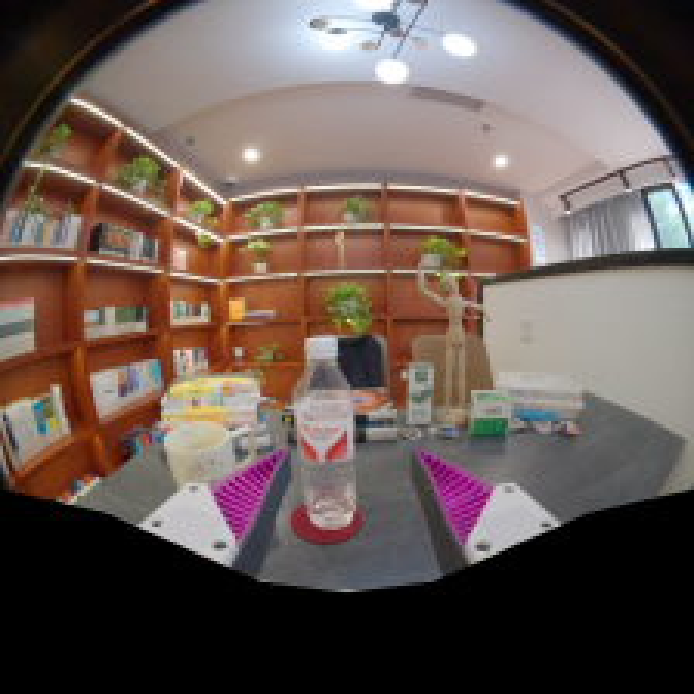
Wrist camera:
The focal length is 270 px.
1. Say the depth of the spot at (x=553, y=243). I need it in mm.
Along the camera's viewing axis, the spot at (x=553, y=243) is 2181 millimeters out.
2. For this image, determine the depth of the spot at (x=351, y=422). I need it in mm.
The spot at (x=351, y=422) sits 256 millimeters from the camera.
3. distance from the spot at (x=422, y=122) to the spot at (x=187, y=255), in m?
The spot at (x=187, y=255) lies at a distance from the spot at (x=422, y=122) of about 2.284 meters.
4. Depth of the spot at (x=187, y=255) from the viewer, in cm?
The estimated depth of the spot at (x=187, y=255) from the camera is 205.1 centimeters.
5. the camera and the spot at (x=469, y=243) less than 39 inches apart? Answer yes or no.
No
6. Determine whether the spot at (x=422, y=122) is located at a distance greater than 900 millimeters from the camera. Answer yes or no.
Yes
